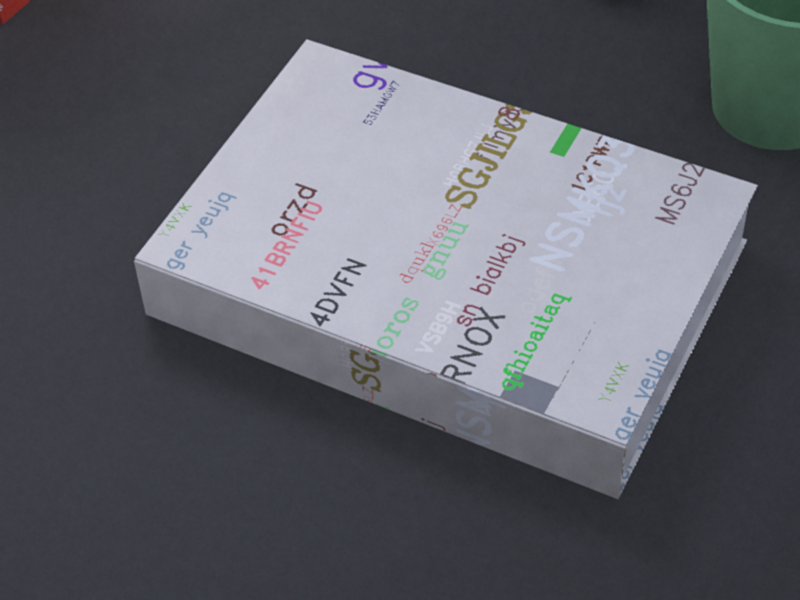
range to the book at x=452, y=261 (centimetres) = 68.6
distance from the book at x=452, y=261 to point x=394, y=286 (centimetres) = 2.6
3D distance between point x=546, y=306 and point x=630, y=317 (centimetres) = 3.3
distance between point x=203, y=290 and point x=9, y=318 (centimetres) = 9.2
